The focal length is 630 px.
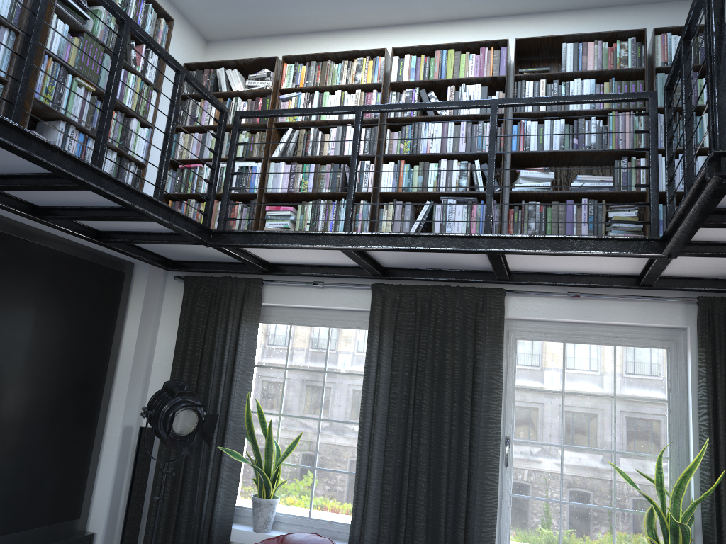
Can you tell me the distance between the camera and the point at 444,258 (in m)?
4.07

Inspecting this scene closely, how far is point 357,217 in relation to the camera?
4.48 meters

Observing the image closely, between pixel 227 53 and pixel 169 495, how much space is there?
363 cm

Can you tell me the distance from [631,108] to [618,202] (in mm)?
611

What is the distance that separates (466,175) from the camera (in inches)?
170

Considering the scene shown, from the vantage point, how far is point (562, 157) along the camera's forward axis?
4250mm

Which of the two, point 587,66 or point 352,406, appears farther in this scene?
point 352,406

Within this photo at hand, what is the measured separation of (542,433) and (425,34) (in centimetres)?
312

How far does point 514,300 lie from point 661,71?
1795 millimetres

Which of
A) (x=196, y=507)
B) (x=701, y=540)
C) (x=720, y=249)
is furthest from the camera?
(x=196, y=507)

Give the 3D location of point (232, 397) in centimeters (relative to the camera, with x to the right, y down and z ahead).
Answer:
(-96, 110, 462)

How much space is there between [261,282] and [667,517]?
3090 millimetres

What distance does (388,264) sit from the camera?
4.42m

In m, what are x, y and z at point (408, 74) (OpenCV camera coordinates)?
(0.33, -1.28, 4.65)

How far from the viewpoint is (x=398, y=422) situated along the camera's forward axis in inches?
166

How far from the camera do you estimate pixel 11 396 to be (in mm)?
3819

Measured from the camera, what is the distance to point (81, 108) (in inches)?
149

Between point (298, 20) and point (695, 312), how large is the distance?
3669 millimetres

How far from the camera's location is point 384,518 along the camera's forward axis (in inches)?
159

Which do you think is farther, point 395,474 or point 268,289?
point 268,289

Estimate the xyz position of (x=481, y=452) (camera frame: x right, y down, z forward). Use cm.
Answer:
(75, 131, 397)

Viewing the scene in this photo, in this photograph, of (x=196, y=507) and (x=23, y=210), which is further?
(x=196, y=507)

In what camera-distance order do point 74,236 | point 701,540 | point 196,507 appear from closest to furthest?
1. point 701,540
2. point 74,236
3. point 196,507
